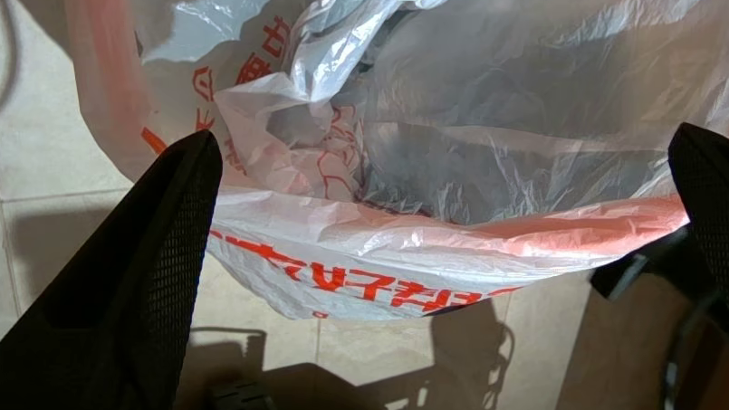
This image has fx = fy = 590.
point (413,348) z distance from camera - 0.830 m
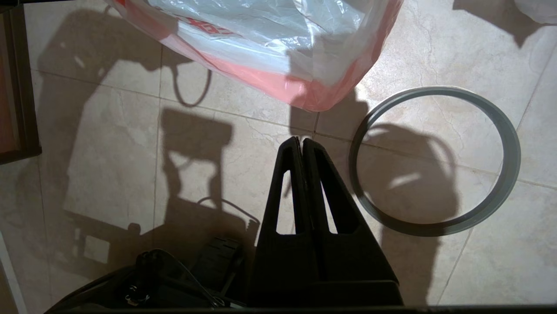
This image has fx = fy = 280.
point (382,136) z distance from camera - 0.469 m
